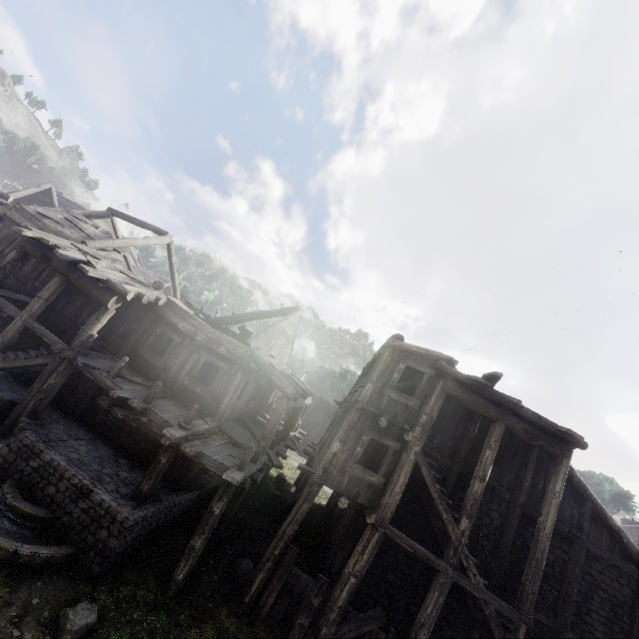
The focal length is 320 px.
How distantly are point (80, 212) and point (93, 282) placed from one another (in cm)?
1011

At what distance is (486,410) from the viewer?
35.6 feet

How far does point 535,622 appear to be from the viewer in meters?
10.9

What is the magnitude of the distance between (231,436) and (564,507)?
12.8 meters

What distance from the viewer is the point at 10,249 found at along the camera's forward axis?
14.7m

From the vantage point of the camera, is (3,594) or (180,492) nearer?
(3,594)

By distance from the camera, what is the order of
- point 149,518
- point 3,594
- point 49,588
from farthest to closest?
point 149,518
point 49,588
point 3,594

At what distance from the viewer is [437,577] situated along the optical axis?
9531 millimetres

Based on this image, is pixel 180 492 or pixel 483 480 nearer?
pixel 483 480

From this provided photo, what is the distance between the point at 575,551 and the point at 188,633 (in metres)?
13.0

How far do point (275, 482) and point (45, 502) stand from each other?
1045 cm

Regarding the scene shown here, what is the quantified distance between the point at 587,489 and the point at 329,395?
41.4 m

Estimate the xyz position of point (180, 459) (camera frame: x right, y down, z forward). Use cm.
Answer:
(-515, 519, 1181)

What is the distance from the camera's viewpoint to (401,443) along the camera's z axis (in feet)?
35.6

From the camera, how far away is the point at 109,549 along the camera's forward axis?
26.7 ft

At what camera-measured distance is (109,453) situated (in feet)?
36.7

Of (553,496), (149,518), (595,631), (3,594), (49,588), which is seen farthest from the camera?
(595,631)

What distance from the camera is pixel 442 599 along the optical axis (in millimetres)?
9297

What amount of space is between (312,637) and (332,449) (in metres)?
4.97

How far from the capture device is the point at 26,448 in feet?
30.0

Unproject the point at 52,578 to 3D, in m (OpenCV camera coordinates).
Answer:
(-6.39, 6.20, 7.65)

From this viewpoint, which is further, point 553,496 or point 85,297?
point 85,297

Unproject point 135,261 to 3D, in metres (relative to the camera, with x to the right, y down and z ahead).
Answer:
(-27.06, -8.58, 46.94)
